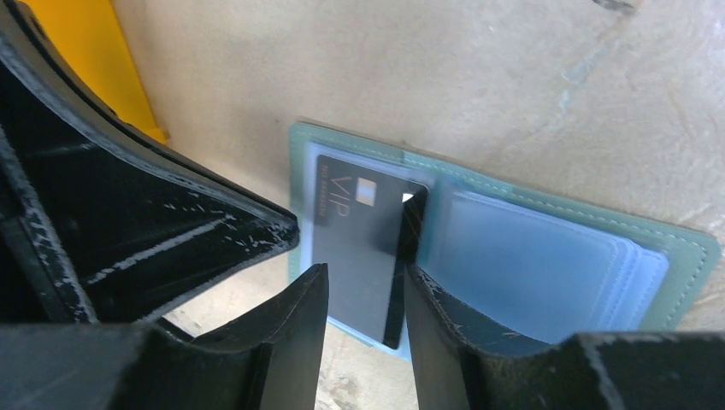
How far apart are the jaw tips and the grey credit card located at x=368, y=201? A rough figure will do.
Around 33 mm
